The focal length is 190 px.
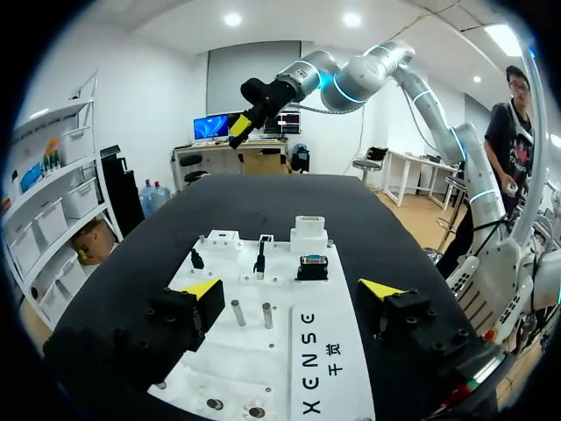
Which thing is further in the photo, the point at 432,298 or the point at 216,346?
the point at 432,298

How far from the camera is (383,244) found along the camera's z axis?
1.065ft

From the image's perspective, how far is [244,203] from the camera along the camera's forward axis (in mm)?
490

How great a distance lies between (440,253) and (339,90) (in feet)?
5.001

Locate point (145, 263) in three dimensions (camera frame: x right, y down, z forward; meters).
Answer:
(-0.261, 0.090, 0.254)

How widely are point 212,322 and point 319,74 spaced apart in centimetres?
49.8

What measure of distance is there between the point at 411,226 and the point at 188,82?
151.35 inches

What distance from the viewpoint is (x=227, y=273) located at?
0.251 metres

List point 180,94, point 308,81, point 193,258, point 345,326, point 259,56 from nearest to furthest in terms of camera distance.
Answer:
point 345,326, point 193,258, point 308,81, point 180,94, point 259,56

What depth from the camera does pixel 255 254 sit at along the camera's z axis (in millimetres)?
293

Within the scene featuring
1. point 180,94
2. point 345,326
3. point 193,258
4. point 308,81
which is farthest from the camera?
point 180,94

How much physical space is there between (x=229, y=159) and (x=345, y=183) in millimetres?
2552

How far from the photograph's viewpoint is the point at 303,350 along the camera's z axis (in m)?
0.151

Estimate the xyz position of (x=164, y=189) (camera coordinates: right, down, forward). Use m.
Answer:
(-1.338, -0.263, 1.647)

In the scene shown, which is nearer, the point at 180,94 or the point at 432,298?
the point at 432,298

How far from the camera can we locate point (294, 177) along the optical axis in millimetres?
743

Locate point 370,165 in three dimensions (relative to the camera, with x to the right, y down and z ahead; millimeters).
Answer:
(954, -576, 1972)

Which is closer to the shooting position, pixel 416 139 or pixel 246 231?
pixel 246 231

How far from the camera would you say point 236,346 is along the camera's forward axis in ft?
0.493

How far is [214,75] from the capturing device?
244.4 cm

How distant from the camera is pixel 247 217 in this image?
419 millimetres

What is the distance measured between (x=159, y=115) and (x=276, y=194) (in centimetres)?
241.8

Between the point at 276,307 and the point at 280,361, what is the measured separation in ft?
0.237
